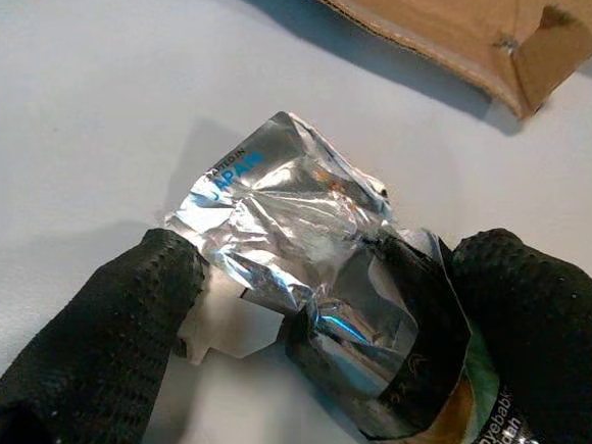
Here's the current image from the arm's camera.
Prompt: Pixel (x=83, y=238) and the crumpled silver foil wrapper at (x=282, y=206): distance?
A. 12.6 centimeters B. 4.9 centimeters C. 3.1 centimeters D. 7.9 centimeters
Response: B

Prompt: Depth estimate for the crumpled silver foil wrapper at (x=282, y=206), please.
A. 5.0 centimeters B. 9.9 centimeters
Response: B

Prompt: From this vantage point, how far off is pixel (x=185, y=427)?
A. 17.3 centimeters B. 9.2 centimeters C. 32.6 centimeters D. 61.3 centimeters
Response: B

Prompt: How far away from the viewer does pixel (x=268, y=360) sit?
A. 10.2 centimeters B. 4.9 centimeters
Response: A

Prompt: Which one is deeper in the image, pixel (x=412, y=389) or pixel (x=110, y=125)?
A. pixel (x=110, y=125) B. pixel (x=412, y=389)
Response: A

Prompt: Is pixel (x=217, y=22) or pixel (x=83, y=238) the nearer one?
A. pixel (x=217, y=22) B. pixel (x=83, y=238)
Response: B

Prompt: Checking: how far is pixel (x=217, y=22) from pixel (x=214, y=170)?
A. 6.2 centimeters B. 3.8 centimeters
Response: A

